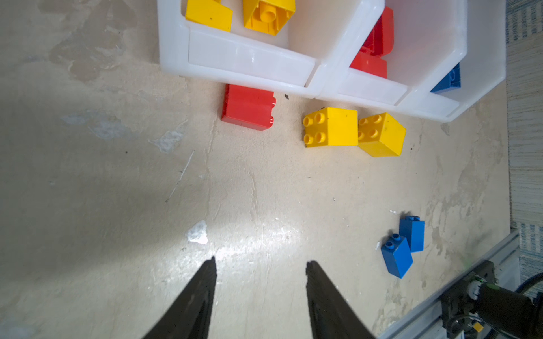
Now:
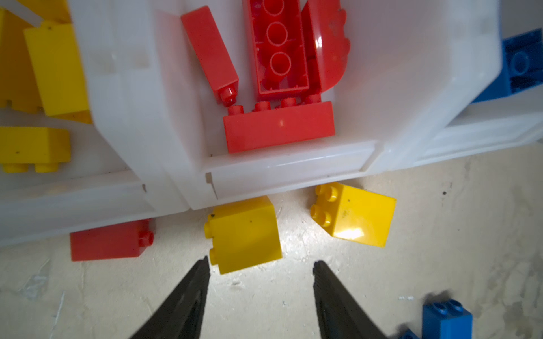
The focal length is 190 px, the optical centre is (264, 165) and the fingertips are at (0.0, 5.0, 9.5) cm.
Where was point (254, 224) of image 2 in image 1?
[348, 117]
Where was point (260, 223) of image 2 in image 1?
[351, 119]
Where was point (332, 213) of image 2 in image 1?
[378, 129]
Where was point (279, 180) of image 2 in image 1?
[363, 95]
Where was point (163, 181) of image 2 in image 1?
[333, 67]
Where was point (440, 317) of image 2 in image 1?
[411, 220]
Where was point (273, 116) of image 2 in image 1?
[364, 57]
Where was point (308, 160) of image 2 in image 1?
[382, 84]
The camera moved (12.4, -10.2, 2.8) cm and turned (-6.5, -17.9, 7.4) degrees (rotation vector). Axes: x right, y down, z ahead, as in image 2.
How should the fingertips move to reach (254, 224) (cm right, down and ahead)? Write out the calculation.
Same point in image 1: (348, 117)
Lens distortion: small
Corrected for the turn = (348, 117) rotated by (6.5, 17.9, -7.4) degrees = (429, 61)
Disparity in x = 429 - 254 = 175 px
Pixels from centre = 429 - 264 = 165 px
Depth = (focal length × move right - pixels from centre × move ahead) / disparity = (190 × 12.4 - 165 × 2.8) / 175 = (2356 - 462) / 175 = 1894 / 175 = 10.8 cm
Right of the camera ≈ -0.6 cm
Down from the camera ≈ 3.2 cm
From the fingertips = (right, down, depth) - fingertips = (-0.6, 3.2, 10.8) - (0.0, 5.0, 9.5) = (-0.6, -1.8, 1.3) cm
Between the fingers? no
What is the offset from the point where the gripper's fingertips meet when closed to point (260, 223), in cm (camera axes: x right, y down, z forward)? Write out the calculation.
Same point in image 1: (351, 119)
Lens distortion: small
Corrected for the turn = (351, 119) rotated by (6.5, 17.9, -7.4) degrees = (433, 63)
Disparity in x = 433 - 260 = 173 px
Pixels from centre = 433 - 264 = 169 px
Depth = (focal length × move right - pixels from centre × move ahead) / disparity = (190 × 12.4 - 169 × 2.8) / 173 = (2356 - 473.2) / 173 = 1882.8 / 173 = 10.9 cm
Right of the camera ≈ -0.2 cm
Down from the camera ≈ 3.1 cm
From the fingertips = (right, down, depth) - fingertips = (-0.2, 3.1, 10.9) - (0.0, 5.0, 9.5) = (-0.2, -1.9, 1.4) cm
Between the fingers? no
